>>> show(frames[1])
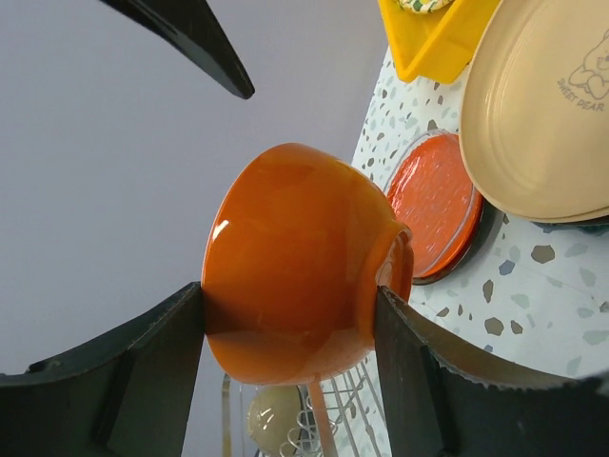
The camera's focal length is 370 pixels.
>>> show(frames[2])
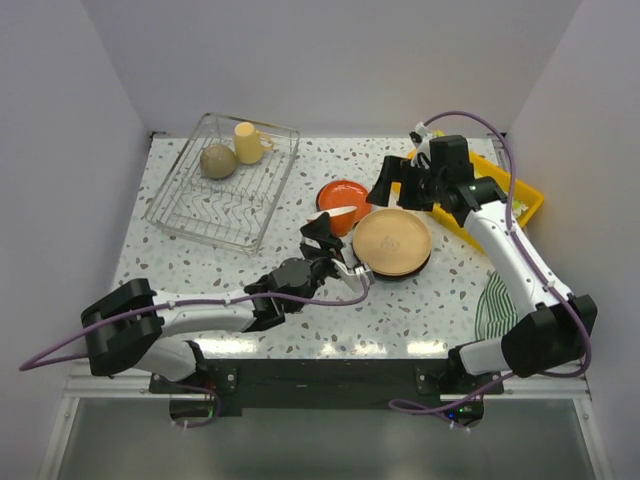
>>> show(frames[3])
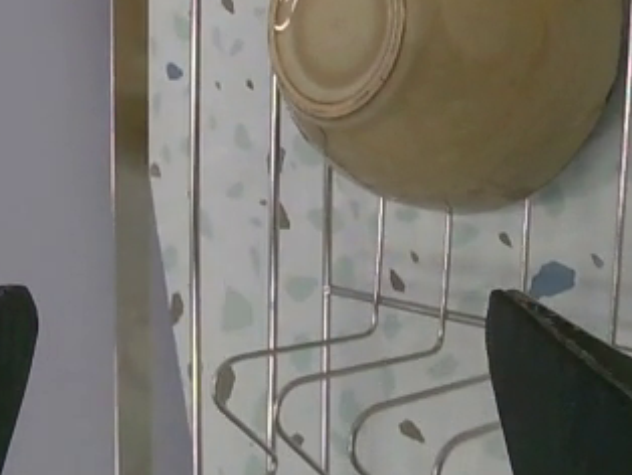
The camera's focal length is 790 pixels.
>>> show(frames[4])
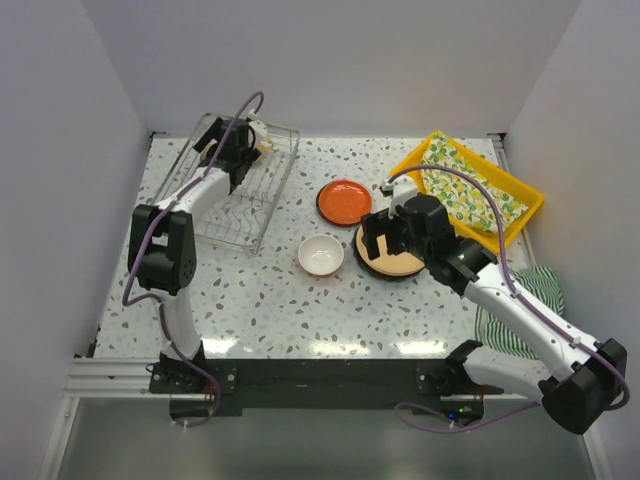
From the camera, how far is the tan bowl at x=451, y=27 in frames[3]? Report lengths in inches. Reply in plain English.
Its depth is about 7.7 inches.
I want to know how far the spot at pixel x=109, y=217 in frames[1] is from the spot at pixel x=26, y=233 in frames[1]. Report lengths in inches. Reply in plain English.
Best guess: 4.6 inches.
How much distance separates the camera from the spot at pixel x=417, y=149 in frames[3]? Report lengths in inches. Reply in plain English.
8.5 inches.
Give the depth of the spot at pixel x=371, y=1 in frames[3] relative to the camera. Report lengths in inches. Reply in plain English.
Approximately 8.0 inches.
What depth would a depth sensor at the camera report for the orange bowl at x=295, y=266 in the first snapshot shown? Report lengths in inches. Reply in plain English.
Approximately 4.9 inches.
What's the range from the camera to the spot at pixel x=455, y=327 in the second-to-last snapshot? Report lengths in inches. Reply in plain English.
It's roughly 11.8 inches from the lens.
